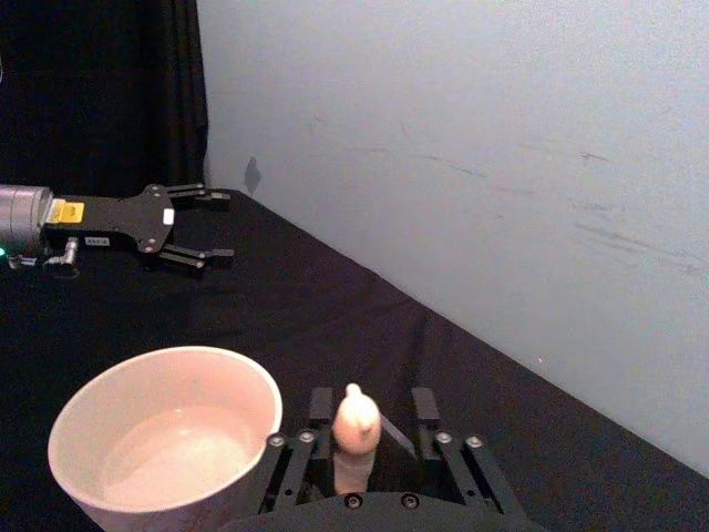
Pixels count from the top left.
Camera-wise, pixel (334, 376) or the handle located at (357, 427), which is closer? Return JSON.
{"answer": "handle located at (357, 427)"}
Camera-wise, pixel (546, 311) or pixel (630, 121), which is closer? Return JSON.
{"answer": "pixel (630, 121)"}
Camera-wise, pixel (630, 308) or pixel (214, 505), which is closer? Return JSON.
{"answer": "pixel (214, 505)"}
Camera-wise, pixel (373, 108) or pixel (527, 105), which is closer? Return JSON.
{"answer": "pixel (527, 105)"}
